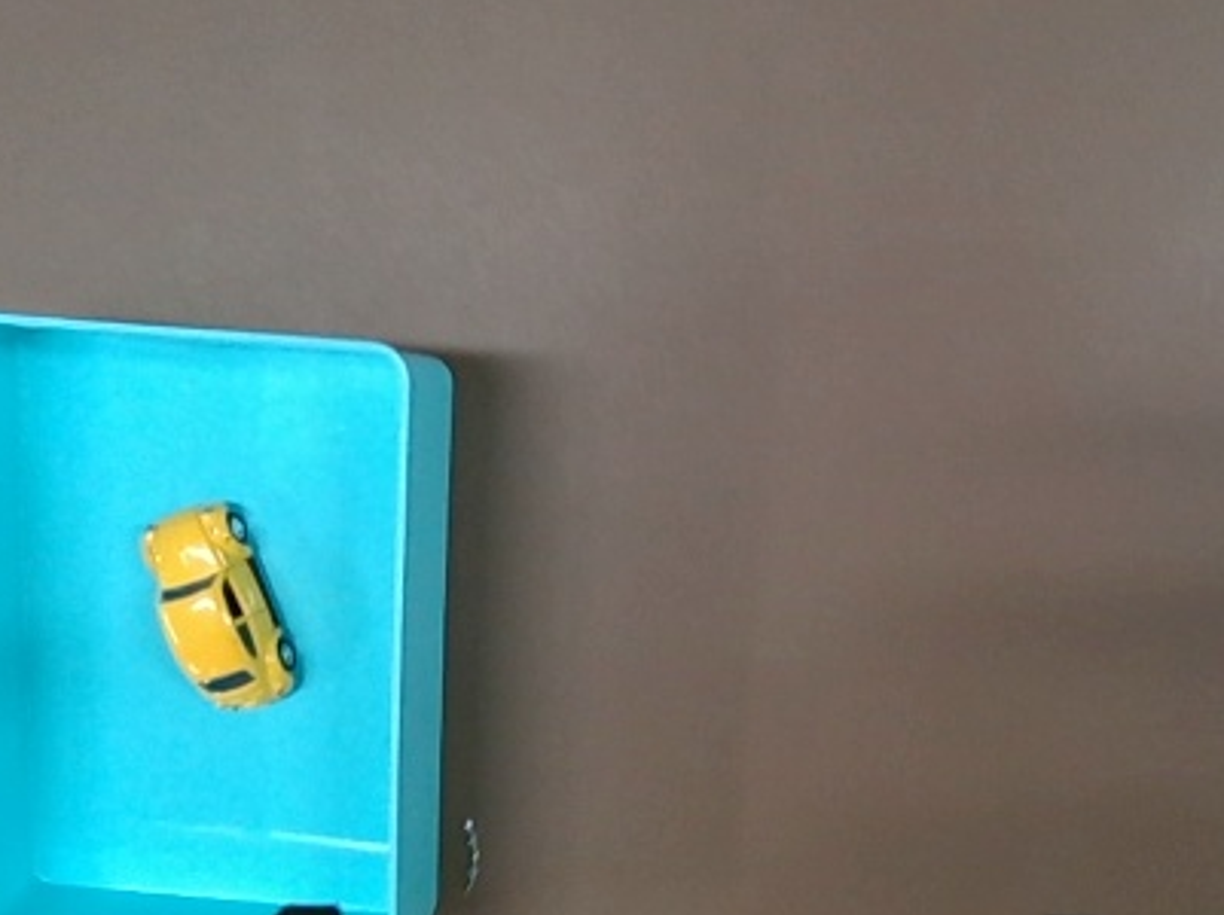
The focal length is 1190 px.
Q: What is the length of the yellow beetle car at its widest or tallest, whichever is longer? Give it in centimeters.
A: 10.4
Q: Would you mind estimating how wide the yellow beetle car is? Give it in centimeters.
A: 5.0
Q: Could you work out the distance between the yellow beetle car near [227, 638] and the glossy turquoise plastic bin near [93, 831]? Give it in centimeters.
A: 15.1
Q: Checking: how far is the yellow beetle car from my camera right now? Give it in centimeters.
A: 58.5
